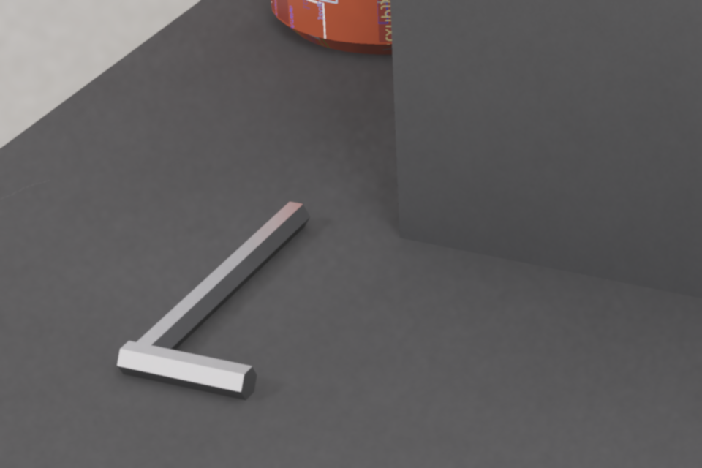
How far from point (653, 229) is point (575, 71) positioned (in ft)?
0.146

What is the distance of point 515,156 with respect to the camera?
1.723 feet

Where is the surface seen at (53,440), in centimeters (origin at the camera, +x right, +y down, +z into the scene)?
(-6.7, 4.7, 47.1)

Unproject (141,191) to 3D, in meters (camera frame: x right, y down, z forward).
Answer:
(-0.059, -0.012, 0.586)

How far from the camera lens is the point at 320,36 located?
26.35 inches

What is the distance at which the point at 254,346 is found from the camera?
506mm

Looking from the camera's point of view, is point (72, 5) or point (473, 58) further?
point (72, 5)

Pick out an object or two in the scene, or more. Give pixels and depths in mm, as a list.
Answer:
- hex key (199, 307): 512 mm

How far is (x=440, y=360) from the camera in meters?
0.496

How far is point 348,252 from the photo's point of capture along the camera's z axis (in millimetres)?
547

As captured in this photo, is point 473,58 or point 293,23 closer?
point 473,58

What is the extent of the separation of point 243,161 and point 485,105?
0.103 meters

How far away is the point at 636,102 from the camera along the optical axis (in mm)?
502

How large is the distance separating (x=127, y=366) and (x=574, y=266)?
0.119m

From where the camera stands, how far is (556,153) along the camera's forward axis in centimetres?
51.9

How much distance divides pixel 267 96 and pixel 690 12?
0.190 meters

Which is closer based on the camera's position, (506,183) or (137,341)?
(137,341)

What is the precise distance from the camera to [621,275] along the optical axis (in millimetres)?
525
